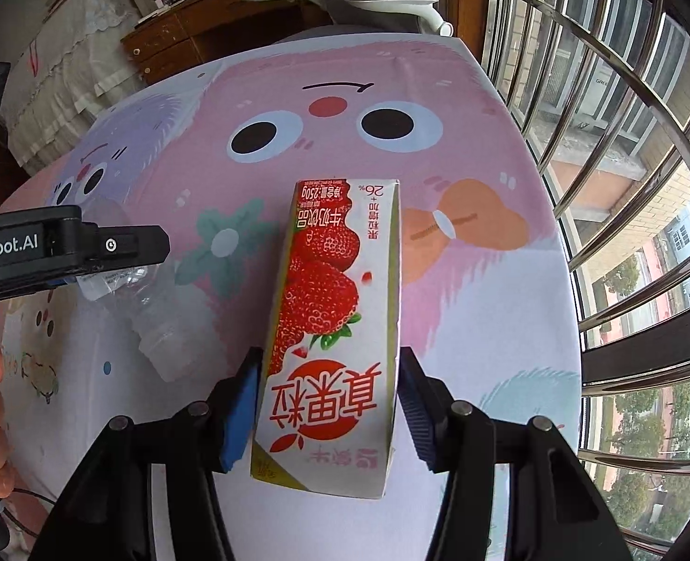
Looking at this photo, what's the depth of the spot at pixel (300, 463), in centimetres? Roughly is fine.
9 centimetres.

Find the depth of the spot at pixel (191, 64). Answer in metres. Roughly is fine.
0.93 metres.

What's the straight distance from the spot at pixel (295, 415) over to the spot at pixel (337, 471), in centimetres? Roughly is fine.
3 centimetres.

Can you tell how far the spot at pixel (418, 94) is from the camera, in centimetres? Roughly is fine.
22 centimetres.

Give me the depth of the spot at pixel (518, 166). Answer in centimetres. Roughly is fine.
18 centimetres.

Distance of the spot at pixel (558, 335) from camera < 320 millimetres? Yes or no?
Yes.

